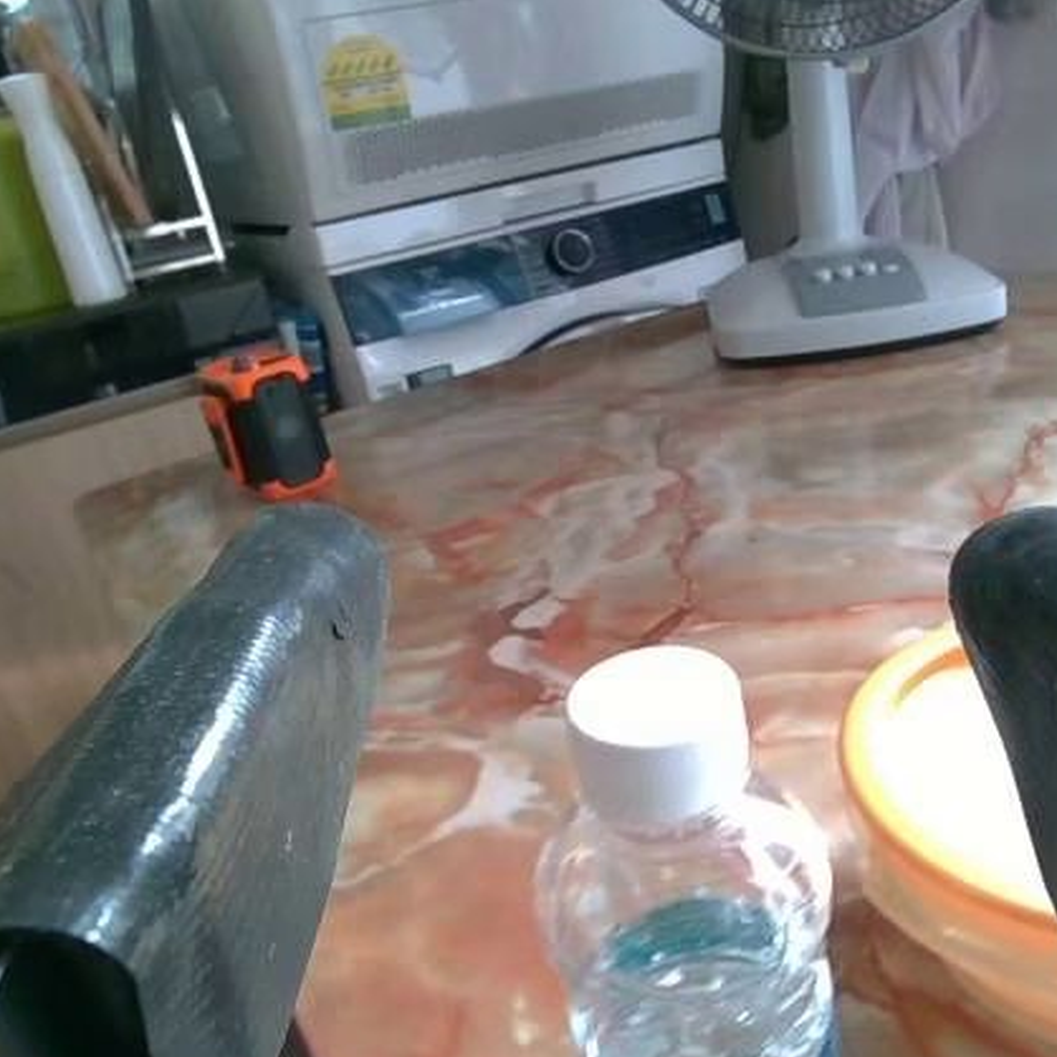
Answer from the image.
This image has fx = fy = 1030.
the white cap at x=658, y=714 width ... 1.2 inches
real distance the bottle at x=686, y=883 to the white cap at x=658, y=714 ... 1.2 inches
